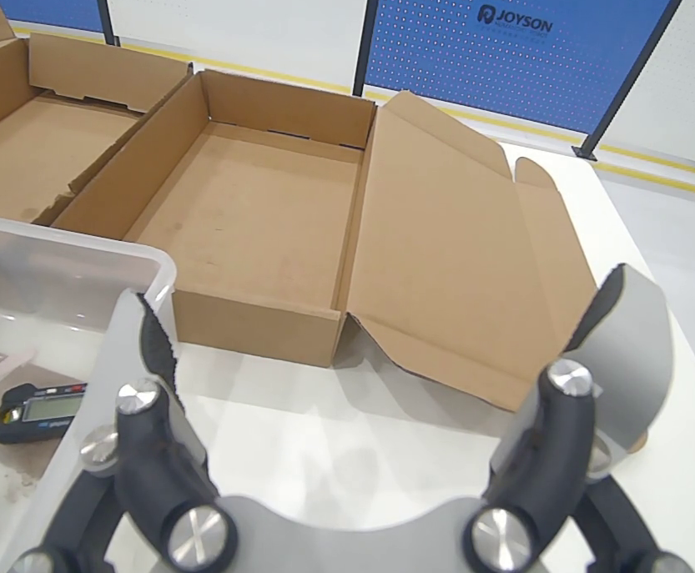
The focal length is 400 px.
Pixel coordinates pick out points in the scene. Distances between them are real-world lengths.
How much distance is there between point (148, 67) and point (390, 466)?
0.49 meters

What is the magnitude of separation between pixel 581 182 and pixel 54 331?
627mm

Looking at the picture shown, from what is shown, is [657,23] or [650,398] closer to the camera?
[650,398]

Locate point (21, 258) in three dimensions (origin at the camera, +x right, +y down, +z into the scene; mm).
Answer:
(-204, -18, 246)

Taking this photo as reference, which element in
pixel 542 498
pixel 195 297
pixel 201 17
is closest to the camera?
pixel 542 498

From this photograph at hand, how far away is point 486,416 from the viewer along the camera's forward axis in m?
0.30

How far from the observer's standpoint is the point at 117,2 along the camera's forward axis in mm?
2164

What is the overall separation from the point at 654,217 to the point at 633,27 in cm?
98.3

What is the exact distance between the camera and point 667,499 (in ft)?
0.90

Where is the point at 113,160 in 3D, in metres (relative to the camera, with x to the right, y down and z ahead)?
(-0.195, -0.105, 0.328)

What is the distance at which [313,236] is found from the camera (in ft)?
1.29

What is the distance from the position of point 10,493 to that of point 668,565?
0.996ft

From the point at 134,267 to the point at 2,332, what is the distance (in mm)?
140

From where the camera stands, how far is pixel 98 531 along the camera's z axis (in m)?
0.08

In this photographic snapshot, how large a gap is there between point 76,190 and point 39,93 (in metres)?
0.32

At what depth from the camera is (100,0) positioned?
2.15 metres

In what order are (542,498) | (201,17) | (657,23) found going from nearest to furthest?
(542,498), (657,23), (201,17)

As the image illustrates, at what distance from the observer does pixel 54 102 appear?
479 millimetres

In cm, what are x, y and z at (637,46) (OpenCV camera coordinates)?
(152.4, -126.2, 194.0)

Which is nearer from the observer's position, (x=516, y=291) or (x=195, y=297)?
(x=195, y=297)

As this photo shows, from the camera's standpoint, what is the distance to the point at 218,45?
2272mm

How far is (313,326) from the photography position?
0.882 ft

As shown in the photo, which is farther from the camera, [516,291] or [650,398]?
[516,291]
